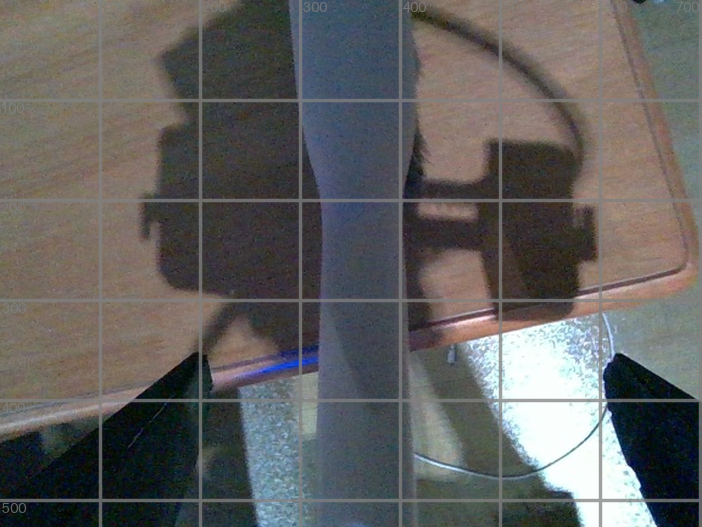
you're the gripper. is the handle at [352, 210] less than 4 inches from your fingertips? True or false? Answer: True.
